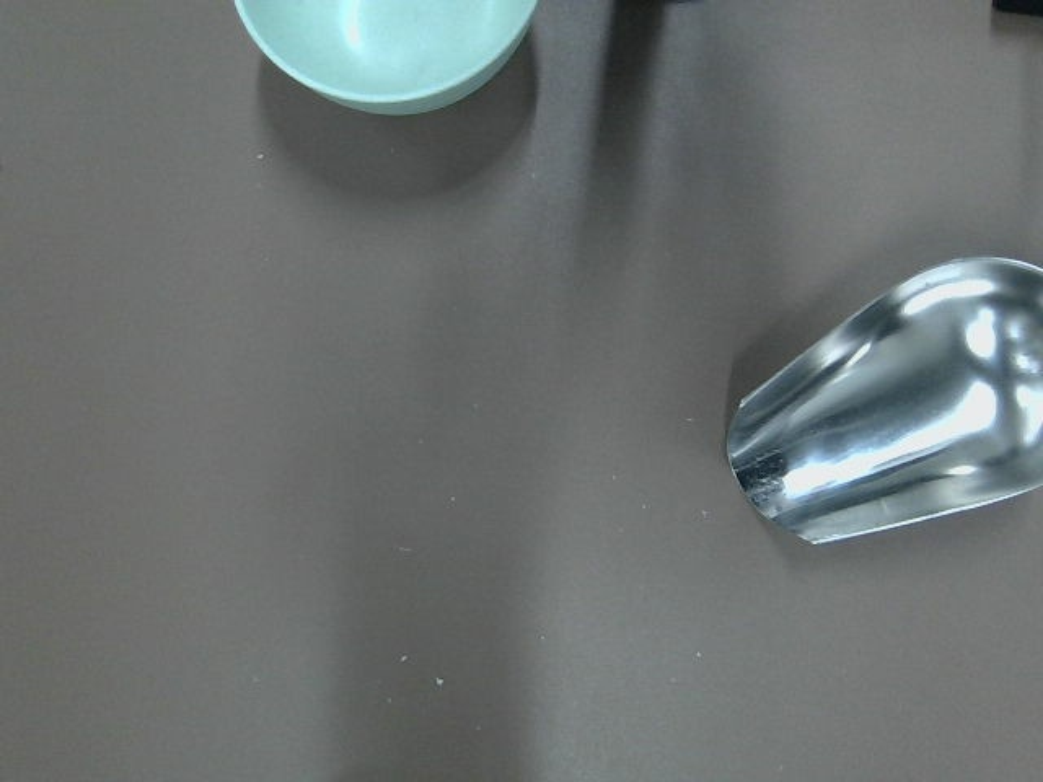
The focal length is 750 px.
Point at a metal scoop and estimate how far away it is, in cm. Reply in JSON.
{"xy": [903, 419], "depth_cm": 31.2}
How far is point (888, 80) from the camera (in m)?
0.34
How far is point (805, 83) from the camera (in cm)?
34.5
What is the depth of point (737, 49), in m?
0.35
